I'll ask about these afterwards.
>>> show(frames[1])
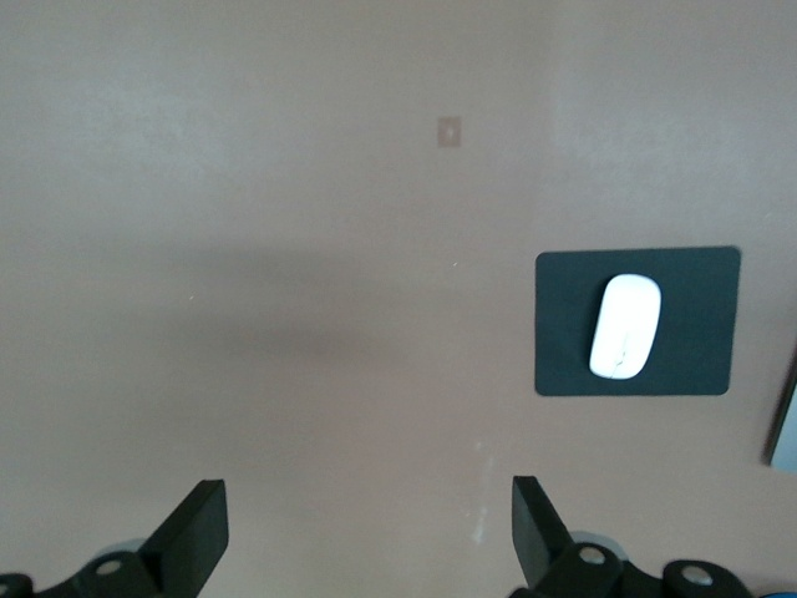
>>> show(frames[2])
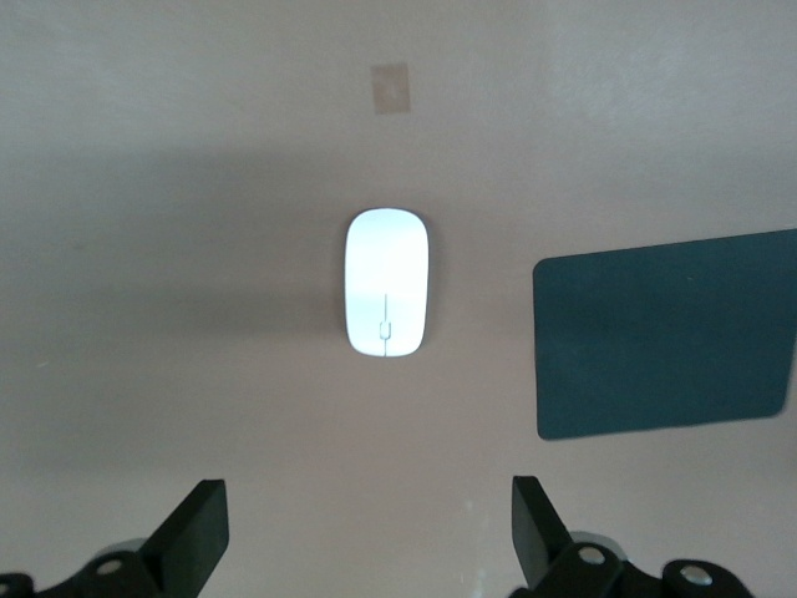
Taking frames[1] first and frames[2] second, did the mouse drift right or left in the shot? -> Left
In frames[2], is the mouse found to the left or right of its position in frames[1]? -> Left
